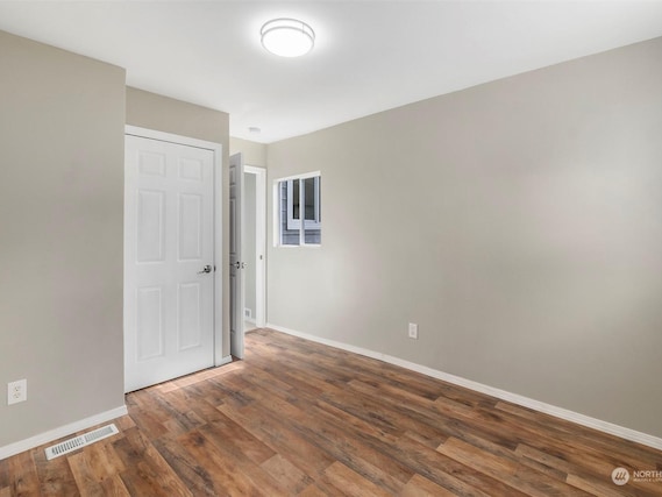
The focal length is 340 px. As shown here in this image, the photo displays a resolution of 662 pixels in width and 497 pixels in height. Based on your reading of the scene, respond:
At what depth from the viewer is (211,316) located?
10.3 feet

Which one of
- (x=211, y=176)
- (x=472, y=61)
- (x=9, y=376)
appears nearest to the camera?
(x=9, y=376)

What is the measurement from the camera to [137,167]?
267 cm

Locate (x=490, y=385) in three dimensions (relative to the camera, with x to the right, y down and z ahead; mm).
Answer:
(1266, 1092, 2685)

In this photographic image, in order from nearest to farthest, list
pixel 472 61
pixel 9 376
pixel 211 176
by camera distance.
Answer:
pixel 9 376 → pixel 472 61 → pixel 211 176

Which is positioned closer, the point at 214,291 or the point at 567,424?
the point at 567,424

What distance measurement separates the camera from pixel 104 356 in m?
2.30

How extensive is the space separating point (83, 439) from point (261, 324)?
101 inches

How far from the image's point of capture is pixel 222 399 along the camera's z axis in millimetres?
2559

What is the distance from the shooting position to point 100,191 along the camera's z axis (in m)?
2.28

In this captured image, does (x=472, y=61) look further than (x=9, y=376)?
Yes

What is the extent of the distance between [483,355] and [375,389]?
0.92 meters

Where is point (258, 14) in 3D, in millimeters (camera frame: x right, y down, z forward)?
(-391, -1264, 1806)

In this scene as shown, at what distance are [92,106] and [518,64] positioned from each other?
2959 mm

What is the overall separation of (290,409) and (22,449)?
1601 millimetres

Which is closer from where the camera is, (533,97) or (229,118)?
(533,97)

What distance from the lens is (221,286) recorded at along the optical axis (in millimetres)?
3216

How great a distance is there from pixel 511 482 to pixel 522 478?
80 mm

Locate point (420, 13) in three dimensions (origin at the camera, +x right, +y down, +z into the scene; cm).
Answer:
(48, -125, 180)

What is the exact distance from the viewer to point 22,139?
78.0 inches

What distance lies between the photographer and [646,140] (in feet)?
6.84

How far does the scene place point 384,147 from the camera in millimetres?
3320

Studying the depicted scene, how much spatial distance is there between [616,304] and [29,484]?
3501mm
